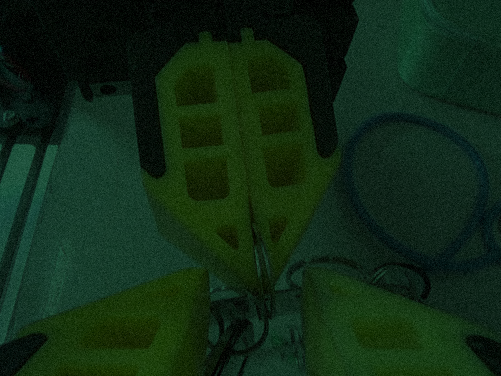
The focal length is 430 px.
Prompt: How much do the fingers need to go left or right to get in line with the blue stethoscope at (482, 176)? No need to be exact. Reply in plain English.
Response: Should be 21 centimeters to the right.

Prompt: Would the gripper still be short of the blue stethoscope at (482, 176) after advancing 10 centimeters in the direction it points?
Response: yes

